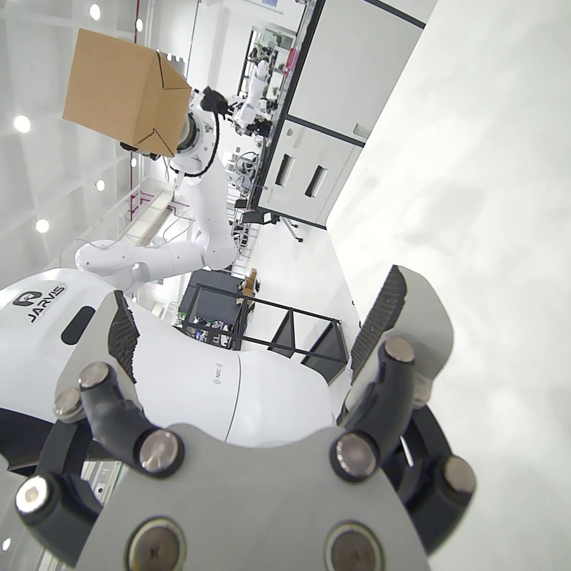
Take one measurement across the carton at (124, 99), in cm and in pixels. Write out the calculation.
Physical size: about 8.2 cm
Opposite edges: (113, 138), (140, 45)
Apparent size = sqrt((140 - 113)^2 + (138 - 45)^2) = 97 px
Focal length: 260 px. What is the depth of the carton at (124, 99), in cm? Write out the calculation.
Distance = focal length * physical size / apparent size = 260 * 8.2 / 97 = 22.0 cm
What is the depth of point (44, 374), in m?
0.314
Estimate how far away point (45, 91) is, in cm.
416.8
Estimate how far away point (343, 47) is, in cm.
72.6
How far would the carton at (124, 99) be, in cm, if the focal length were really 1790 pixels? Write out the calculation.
Distance = focal length * physical size / apparent size = 1790 * 8.2 / 97 = 151.3 cm
